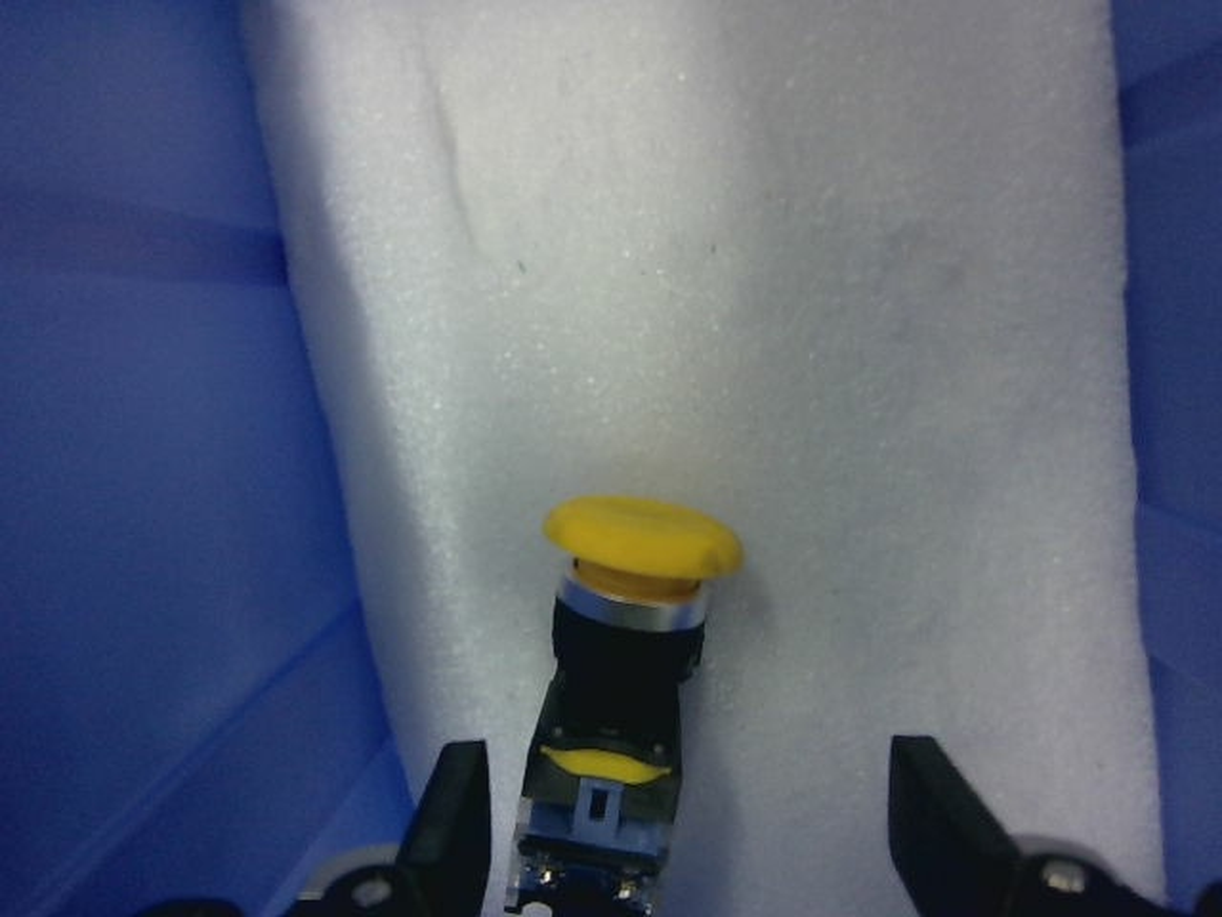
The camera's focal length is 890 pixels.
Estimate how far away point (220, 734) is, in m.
0.143
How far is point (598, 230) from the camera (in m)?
0.183
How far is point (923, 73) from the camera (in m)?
0.175
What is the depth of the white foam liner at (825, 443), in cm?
18.8
